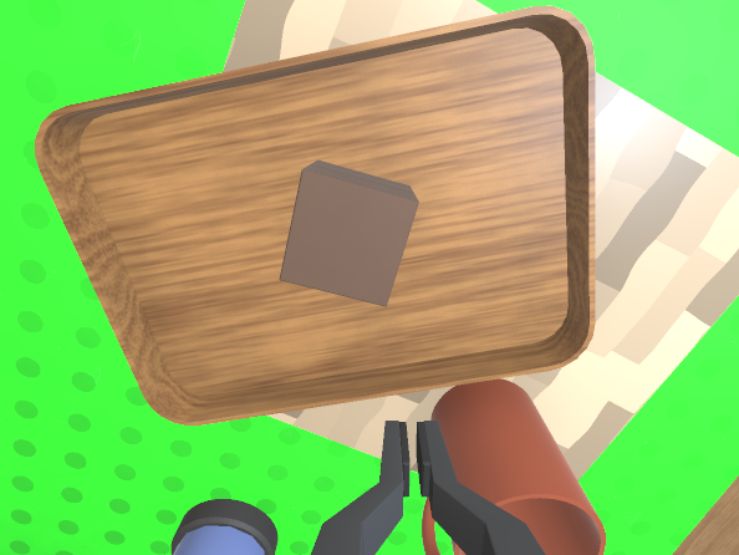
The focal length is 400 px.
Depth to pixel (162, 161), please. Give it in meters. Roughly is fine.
0.26 meters
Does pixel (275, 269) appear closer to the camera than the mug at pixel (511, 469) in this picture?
No
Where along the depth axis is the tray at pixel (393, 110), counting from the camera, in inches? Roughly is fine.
10 inches
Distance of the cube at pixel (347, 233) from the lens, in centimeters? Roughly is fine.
21 centimeters
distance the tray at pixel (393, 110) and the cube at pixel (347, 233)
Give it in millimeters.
90 millimeters
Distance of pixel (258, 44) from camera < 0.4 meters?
Yes
